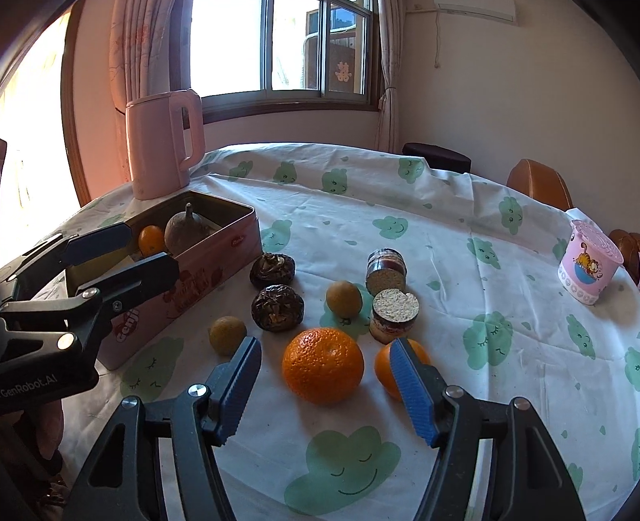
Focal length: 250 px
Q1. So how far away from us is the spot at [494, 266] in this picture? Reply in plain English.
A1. It's roughly 23.9 cm from the lens.

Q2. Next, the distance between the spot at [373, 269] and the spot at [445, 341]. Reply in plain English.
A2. Just about 8.1 cm.

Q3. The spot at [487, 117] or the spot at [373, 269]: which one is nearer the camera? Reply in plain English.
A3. The spot at [373, 269], I think.

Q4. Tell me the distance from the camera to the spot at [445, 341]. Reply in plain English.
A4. The spot at [445, 341] sits about 16.2 cm away.

